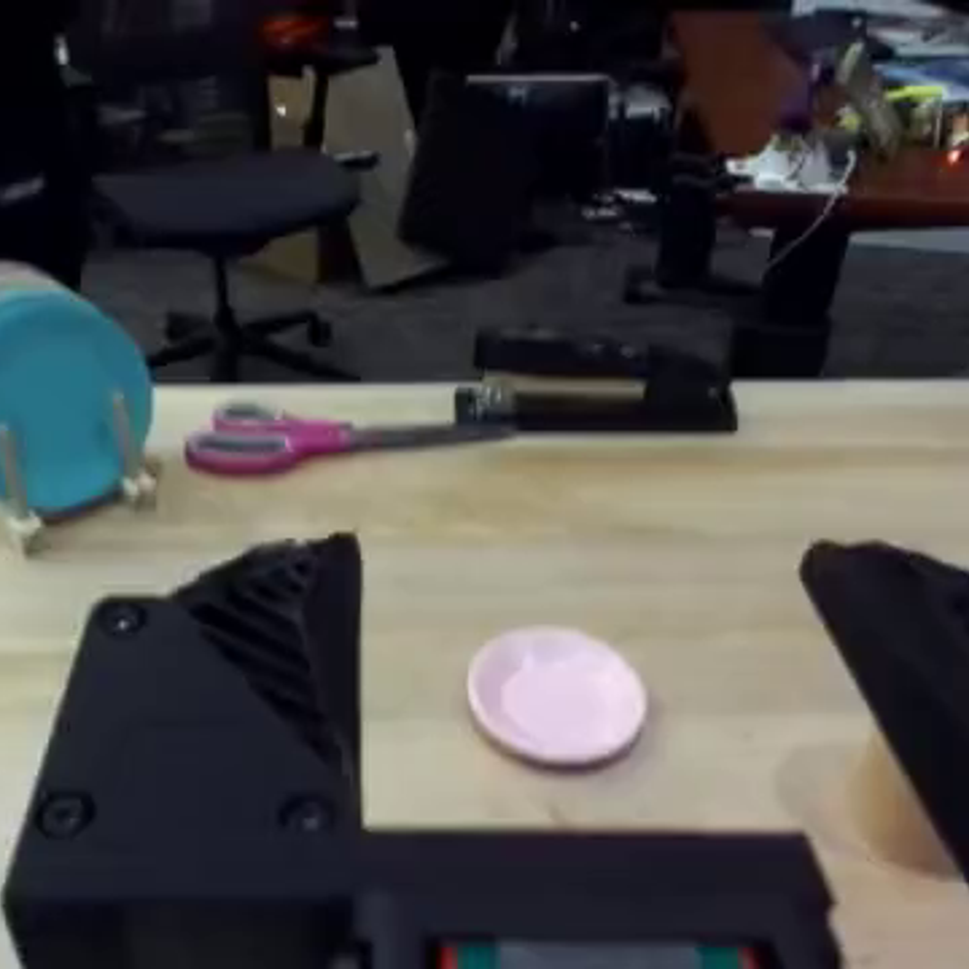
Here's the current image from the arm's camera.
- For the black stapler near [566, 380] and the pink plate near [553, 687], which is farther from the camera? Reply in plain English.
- The more distant is the black stapler.
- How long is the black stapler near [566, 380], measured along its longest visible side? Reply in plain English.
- Roughly 16.2 centimetres.
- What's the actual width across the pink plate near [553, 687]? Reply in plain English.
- 7.8 centimetres, roughly.
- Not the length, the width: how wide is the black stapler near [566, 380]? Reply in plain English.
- 6.0 centimetres or so.
